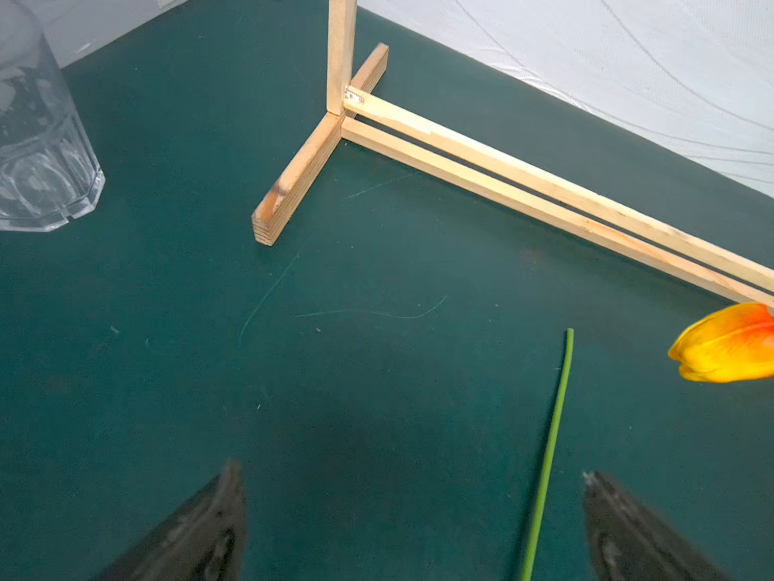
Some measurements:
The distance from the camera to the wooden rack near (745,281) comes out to 12.5 inches.
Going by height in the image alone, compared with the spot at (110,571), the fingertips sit higher.
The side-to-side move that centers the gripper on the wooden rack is 12.1 inches right.
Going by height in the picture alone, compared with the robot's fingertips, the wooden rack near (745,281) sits higher.
